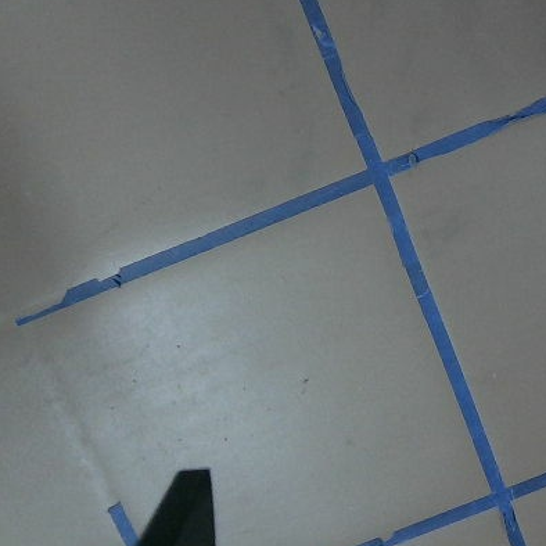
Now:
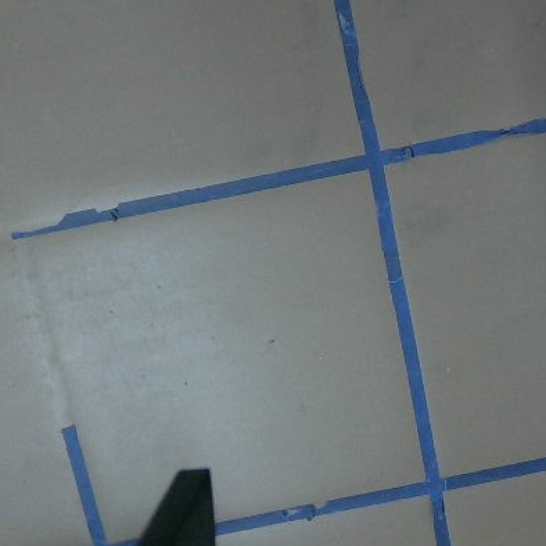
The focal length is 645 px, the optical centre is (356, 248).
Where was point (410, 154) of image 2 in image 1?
[415, 160]
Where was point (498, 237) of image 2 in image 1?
[523, 230]
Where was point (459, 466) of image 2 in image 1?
[523, 472]
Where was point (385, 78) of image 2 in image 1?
[374, 85]
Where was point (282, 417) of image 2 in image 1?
[330, 456]
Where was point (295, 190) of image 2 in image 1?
[301, 220]
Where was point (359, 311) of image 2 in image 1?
[391, 333]
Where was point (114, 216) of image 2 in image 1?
[117, 283]
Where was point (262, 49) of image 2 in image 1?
[238, 79]
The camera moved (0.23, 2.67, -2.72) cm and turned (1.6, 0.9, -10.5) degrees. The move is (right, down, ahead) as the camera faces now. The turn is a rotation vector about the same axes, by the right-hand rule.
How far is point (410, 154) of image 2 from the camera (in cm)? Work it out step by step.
In image 1: (415, 160)
Lens distortion: small
With the camera's turn undone = (415, 160) rotated by (-1.6, -0.9, 10.5) degrees = (418, 190)
Parallax in y = 190 - 154 = 36 px
Pixels from centre = 190 - 248 = -58 px
Depth = (focal length × move down - pixels from centre × move ahead) / parallax = (645 × 2.67 - (-58) × (-2.72)) / 36 = (1722.15 - 157.76) / 36 = 1564.39 / 36 = 43.5 cm
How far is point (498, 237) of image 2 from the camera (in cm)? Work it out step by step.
In image 1: (523, 230)
Lens distortion: small
With the camera's turn undone = (523, 230) rotated by (-1.6, -0.9, 10.5) degrees = (511, 278)
Parallax in y = 278 - 237 = 41 px
Pixels from centre = 278 - 248 = 30 px
Depth = (focal length × move down - pixels from centre × move ahead) / parallax = (645 × 2.67 - 30 × (-2.72)) / 41 = (1722.15 - (-81.6)) / 41 = 1803.75 / 41 = 44.0 cm
